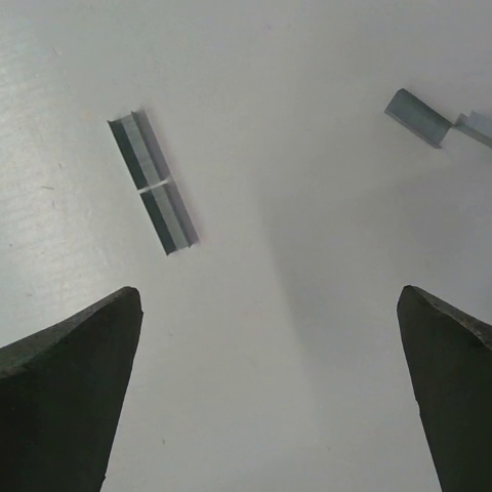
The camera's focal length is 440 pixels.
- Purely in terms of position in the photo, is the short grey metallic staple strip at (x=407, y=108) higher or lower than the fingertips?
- In the photo, the short grey metallic staple strip at (x=407, y=108) appears higher than the fingertips.
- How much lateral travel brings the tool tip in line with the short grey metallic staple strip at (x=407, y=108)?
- Approximately 68 mm right.
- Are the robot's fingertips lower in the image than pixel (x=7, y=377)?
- No.
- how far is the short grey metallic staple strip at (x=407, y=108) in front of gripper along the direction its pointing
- About 108 mm.
